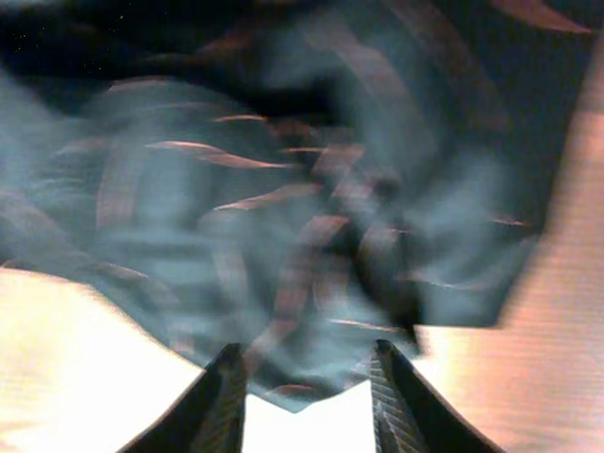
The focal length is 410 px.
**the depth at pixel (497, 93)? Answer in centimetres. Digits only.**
12.3

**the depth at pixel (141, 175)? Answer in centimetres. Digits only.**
14.6

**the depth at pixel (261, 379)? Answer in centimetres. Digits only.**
17.2

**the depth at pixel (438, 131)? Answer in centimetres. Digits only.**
13.1

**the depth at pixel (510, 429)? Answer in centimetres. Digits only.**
22.9

